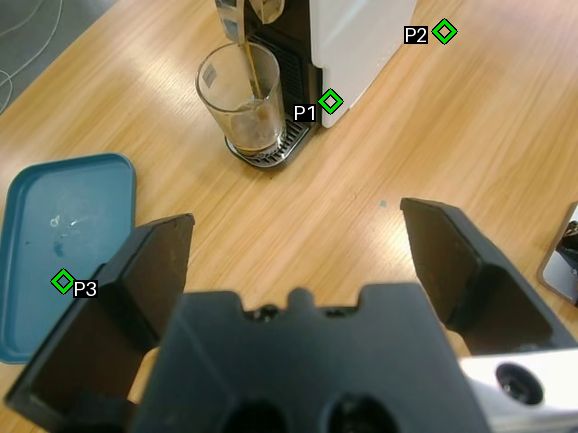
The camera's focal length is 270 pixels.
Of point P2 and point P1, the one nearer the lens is point P1.
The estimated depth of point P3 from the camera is 0.308 meters.
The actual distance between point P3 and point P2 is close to 0.576 meters.
